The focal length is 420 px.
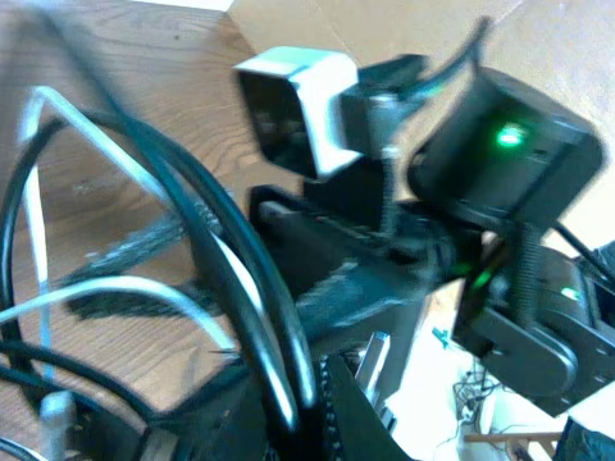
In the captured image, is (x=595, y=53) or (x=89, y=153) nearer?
(x=89, y=153)

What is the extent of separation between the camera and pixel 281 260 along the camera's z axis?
17.9cm

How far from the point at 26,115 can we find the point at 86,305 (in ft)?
1.373

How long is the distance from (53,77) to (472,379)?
8.212 ft

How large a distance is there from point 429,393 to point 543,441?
1.741 feet

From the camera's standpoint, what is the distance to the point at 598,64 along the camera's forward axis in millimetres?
630

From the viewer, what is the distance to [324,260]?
0.157 metres

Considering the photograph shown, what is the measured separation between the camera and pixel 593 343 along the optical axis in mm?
197

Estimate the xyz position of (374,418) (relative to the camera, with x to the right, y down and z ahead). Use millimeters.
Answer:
(11, 30, 66)

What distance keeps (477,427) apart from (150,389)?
2251 mm

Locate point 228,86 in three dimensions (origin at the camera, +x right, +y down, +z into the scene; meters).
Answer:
(-0.147, -0.268, 0.772)

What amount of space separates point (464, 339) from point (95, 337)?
13.64 inches

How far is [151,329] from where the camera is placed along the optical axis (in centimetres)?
44.5

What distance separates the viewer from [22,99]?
0.473 meters

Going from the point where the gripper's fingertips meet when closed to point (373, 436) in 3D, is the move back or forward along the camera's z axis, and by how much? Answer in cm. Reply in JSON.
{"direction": "back", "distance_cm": 3.4}

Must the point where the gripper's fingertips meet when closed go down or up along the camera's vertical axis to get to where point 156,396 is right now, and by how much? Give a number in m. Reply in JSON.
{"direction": "down", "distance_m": 0.132}

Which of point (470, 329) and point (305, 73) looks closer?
point (305, 73)

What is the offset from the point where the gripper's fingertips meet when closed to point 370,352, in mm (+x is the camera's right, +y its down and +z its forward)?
(22, 4, 35)

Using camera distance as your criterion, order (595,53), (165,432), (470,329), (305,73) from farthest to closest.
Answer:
(595,53) → (470,329) → (305,73) → (165,432)

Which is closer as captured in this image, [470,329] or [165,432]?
[165,432]

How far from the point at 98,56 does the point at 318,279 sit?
0.586m

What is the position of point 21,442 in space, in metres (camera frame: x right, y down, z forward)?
(-0.229, 0.169, 0.326)

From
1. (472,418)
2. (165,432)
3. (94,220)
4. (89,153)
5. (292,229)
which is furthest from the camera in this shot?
(472,418)

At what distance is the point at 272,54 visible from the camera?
0.517 feet

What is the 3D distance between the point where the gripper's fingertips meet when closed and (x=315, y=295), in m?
0.038

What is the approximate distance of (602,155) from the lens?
17.5 cm

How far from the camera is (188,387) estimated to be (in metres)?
0.441
